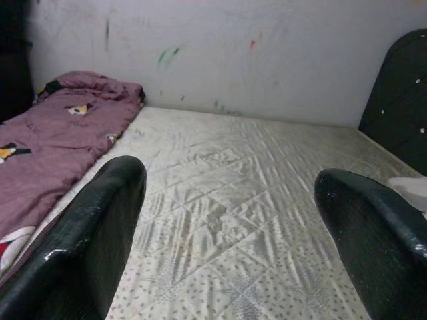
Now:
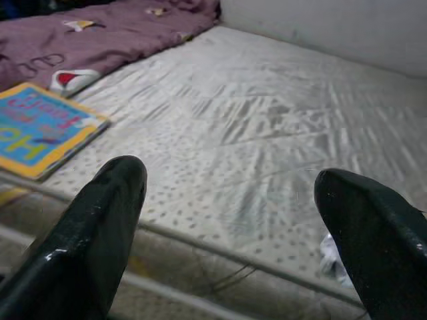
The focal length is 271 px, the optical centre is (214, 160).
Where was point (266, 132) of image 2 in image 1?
[210, 250]
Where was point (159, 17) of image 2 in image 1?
[84, 117]
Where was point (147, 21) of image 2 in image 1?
[72, 127]
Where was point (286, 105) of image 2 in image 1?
[223, 204]
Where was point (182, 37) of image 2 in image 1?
[112, 140]
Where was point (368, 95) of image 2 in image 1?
[289, 163]
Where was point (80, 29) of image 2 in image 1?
[2, 161]
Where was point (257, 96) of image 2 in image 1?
[195, 200]
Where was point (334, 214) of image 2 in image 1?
on the gripper
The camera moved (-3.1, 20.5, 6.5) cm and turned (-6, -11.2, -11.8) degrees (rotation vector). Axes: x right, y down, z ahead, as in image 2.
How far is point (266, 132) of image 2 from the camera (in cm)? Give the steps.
In image 1: (210, 250)
Lens distortion: small
Corrected for the turn = (210, 250) rotated by (6, 11.2, 11.8) degrees = (247, 223)
Parallax in y = 223 - 132 = 91 px
Pixels from centre = 223 - 160 = 63 px
Depth = (focal length * move down - pixels from centre * move ahead) / parallax = (271 * 20.5 - 63 * 6.5) / 91 = (5555.5 - 409.5) / 91 = 5146 / 91 = 56.5 cm
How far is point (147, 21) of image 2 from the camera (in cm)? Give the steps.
In image 1: (72, 127)
Lens distortion: small
Corrected for the turn = (72, 127) rotated by (6, 11.2, 11.8) degrees = (143, 80)
Parallax in y = 80 - 21 = 59 px
Pixels from centre = 80 - 160 = -80 px
Depth = (focal length * move down - pixels from centre * move ahead) / parallax = (271 * 20.5 - (-80) * 6.5) / 59 = (5555.5 - (-520)) / 59 = 6075.5 / 59 = 103.0 cm
